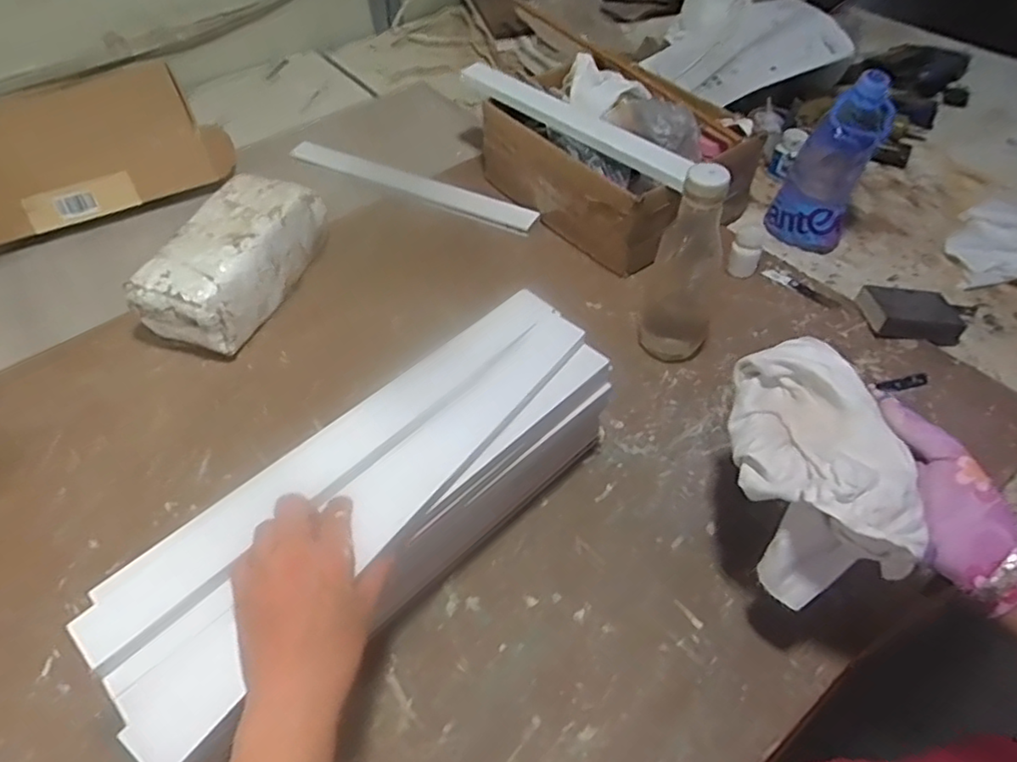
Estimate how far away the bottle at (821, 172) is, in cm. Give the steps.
Edges: (880, 70), (792, 246)
True span ≈ 25.0 cm
Span in pixels = √((880 - 792)² + (246 - 70)²) = 197 px
Focal length ≈ 640 px
Distance = focal length · true span / span in pixels = 640 · 25.0 / 197 = 81.2 cm
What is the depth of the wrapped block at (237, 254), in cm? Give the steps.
Edges: (307, 187), (160, 337)
True span ≈ 26.2 cm
Span in pixels = √((307 - 160)² + (337 - 187)²) = 210 px
Distance = focal length · true span / span in pixels = 640 · 26.2 / 210 = 79.8 cm
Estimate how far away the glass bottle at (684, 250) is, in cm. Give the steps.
Edges: (706, 162), (665, 362)
True span ≈ 21.1 cm
Span in pixels = √((706 - 665)² + (362 - 162)²) = 204 px
Distance = focal length · true span / span in pixels = 640 · 21.1 / 204 = 66.2 cm
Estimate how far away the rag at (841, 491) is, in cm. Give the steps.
Edges: (757, 351), (812, 600)
True span ≈ 19.7 cm
Span in pixels = √((812 - 757)² + (600 - 351)²) = 255 px
Distance = focal length · true span / span in pixels = 640 · 19.7 / 255 = 49.4 cm
